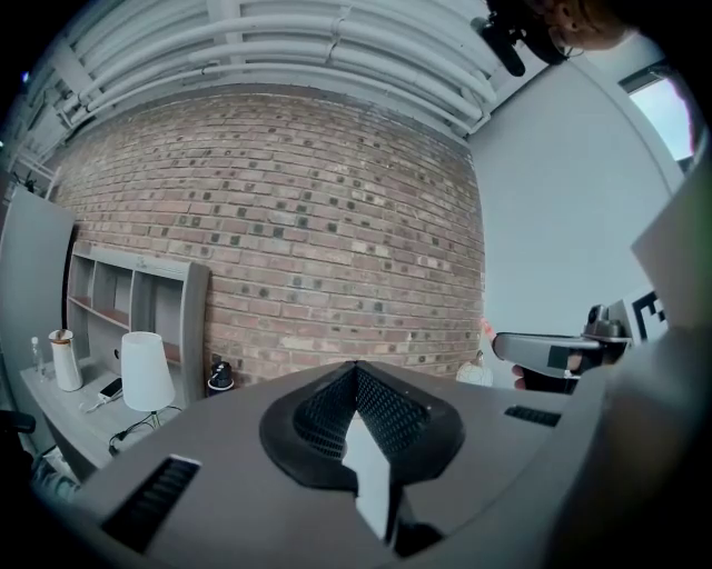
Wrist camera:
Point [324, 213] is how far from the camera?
63.8 centimetres
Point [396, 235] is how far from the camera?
72.2 centimetres
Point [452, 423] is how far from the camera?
4.1 centimetres
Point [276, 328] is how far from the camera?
56.4 centimetres
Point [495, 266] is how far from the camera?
83.2 centimetres
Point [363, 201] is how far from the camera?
68.9 centimetres
